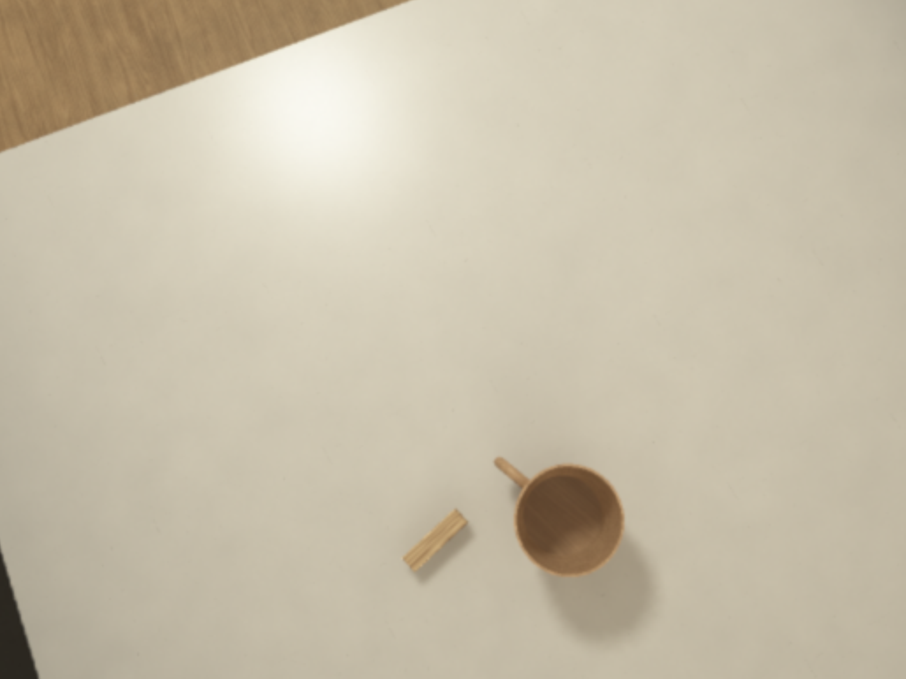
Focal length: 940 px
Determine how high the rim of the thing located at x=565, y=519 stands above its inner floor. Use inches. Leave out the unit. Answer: 3.6
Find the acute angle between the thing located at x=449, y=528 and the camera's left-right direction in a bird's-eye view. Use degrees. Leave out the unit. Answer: 42
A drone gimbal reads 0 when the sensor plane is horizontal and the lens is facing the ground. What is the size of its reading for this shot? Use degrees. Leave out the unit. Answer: 9
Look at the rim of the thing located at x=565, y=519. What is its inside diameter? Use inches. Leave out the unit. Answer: 3.5
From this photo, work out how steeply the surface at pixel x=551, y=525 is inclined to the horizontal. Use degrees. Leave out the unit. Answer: 0
